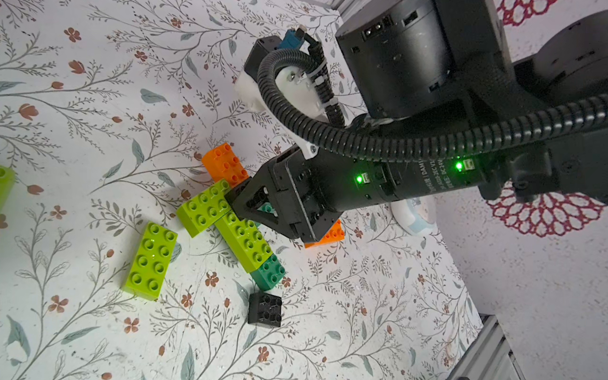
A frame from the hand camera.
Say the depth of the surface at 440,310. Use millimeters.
602 millimeters
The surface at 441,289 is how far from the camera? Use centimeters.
62.8 centimeters
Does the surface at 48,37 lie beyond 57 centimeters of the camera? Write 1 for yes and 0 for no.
0
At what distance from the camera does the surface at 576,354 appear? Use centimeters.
67.8 centimeters
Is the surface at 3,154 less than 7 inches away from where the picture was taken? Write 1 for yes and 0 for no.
0
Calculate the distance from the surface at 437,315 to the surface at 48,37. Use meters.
0.676 meters
